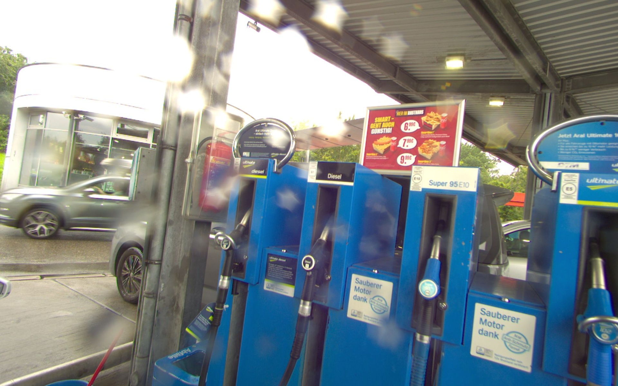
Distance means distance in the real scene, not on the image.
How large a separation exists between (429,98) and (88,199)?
807 cm

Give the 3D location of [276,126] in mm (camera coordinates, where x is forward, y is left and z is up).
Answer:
(1504, 161, 342)

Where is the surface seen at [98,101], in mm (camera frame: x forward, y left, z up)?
(12627, 8432, 3832)

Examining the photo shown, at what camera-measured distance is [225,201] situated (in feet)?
6.31

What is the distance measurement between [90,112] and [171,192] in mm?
13586

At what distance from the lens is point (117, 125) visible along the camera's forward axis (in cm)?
1312

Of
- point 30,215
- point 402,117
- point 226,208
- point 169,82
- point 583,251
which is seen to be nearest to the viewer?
point 583,251

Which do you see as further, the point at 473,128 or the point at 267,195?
the point at 267,195

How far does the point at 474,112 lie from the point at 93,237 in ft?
29.0

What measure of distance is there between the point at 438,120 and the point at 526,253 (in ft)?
2.16

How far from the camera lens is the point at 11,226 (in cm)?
766

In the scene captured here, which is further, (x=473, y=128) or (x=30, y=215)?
(x=30, y=215)

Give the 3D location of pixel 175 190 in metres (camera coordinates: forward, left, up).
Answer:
(1.99, 0.85, 0.07)

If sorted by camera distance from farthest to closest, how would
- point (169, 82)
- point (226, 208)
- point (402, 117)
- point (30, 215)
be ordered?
point (30, 215), point (169, 82), point (226, 208), point (402, 117)

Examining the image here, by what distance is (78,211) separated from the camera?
703 centimetres

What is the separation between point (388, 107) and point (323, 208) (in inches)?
26.4

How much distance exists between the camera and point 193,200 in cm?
184

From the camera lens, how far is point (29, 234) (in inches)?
276

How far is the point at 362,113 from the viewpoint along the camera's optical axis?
4.29ft

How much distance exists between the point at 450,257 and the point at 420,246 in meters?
0.21

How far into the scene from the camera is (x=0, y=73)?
3125 cm

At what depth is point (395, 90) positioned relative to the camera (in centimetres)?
141
